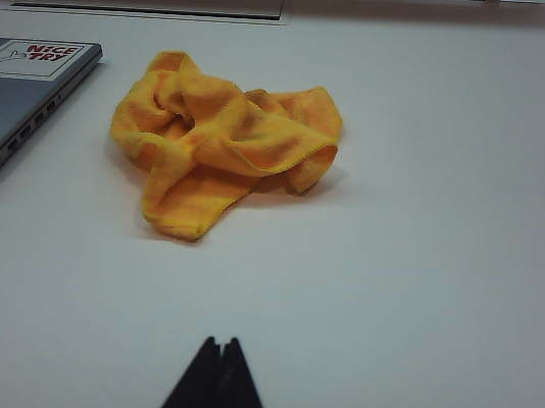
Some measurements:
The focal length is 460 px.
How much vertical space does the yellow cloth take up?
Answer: approx. 1.6 inches
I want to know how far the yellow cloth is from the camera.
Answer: approx. 12.5 inches
